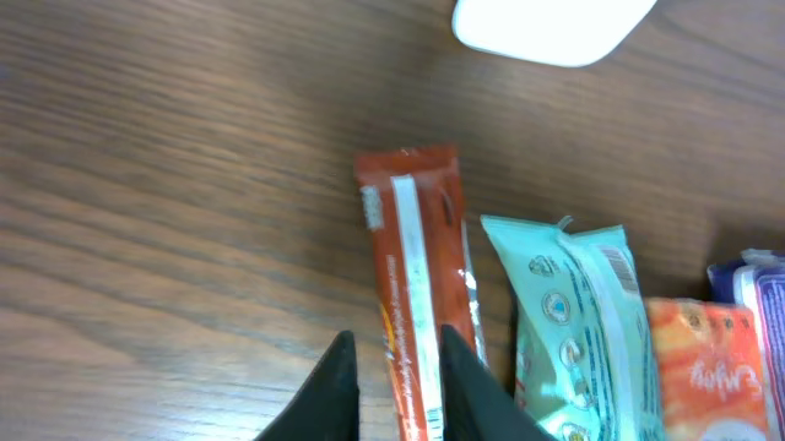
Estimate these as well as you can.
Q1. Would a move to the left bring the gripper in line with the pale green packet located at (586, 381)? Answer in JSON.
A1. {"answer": false}

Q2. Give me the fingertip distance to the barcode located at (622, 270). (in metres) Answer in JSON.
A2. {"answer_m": 0.138}

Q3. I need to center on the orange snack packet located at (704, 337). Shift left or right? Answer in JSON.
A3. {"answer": "right"}

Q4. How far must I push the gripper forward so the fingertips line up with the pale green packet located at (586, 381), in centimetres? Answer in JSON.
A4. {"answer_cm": 4.1}

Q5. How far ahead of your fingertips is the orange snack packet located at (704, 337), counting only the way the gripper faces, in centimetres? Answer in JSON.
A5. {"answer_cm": 6.9}

